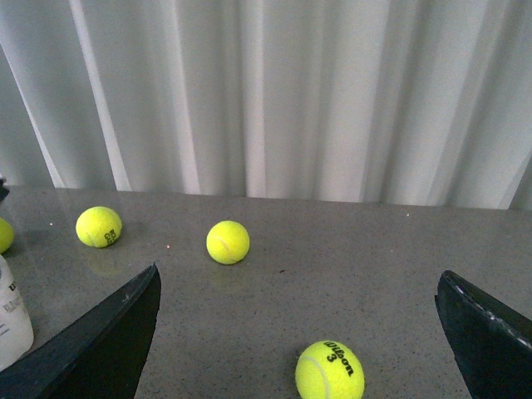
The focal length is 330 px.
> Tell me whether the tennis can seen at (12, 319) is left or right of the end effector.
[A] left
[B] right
A
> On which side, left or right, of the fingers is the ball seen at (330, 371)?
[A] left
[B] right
B
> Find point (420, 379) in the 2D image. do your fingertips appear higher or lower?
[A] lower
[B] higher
B
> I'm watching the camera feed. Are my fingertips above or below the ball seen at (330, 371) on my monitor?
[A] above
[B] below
A
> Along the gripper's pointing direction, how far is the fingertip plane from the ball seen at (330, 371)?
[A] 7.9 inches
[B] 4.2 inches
B
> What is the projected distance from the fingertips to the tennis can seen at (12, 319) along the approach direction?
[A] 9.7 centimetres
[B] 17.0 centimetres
B
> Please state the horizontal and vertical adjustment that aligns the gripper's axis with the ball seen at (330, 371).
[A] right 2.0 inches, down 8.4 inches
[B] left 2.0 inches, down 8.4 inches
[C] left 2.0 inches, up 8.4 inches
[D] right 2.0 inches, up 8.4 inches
A
